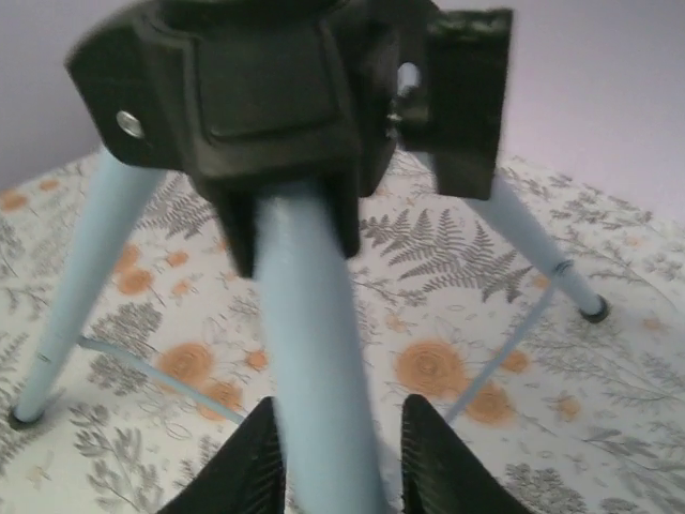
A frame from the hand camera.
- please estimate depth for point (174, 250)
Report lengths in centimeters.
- 41.5 cm
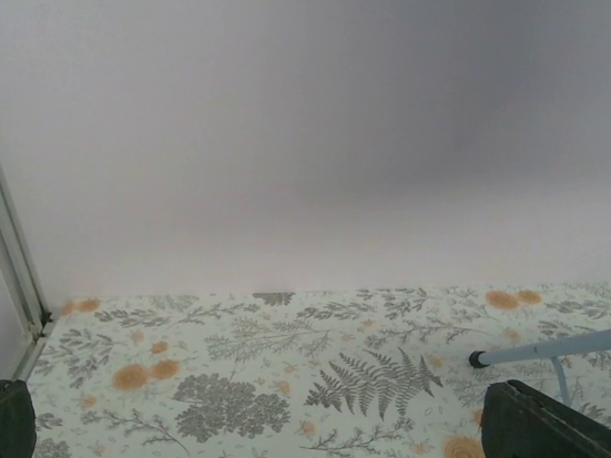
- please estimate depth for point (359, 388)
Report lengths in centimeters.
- 54.1 cm
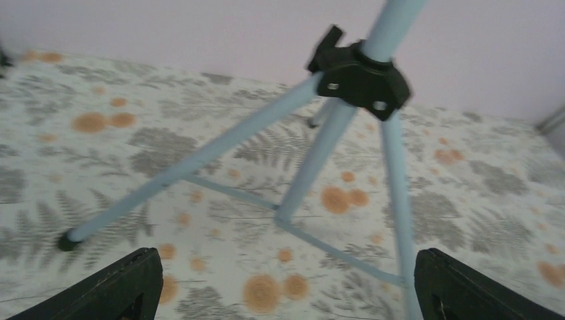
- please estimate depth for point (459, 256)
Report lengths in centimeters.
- 42.5 cm
